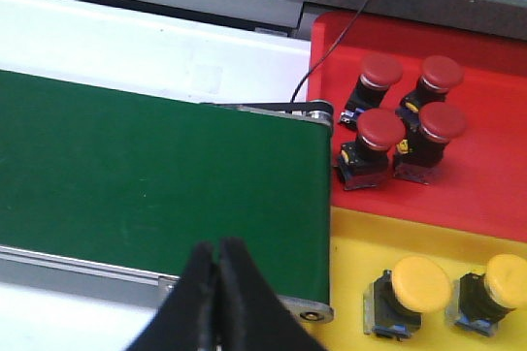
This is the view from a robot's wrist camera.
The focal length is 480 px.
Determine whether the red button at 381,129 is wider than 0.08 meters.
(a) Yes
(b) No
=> (b)
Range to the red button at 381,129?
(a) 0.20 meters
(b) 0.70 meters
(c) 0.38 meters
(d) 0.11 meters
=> (c)
